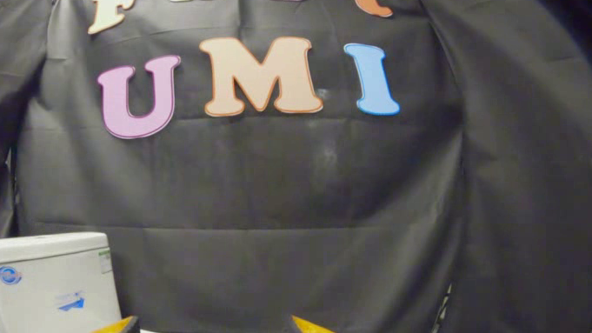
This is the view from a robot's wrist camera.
Depth to the spot at pixel (43, 255), please. (Unit: centimetres) Leave out the unit.
Answer:
35.3
Quick check: how far is the spot at pixel (43, 255) from the spot at pixel (163, 93), in centimetres? Leave out the unit.
Answer:
61.3
which of the spot at pixel (163, 93) and the spot at pixel (51, 273) does the camera see from farther away
Answer:
spot at pixel (163, 93)
What is the distance between the camera and the spot at pixel (389, 46), in centimetres? Leave out the unit.
Answer:
85.3
From the camera, how far is the spot at pixel (189, 312), in centimetres? Leave out the unit.
Answer:
68.7
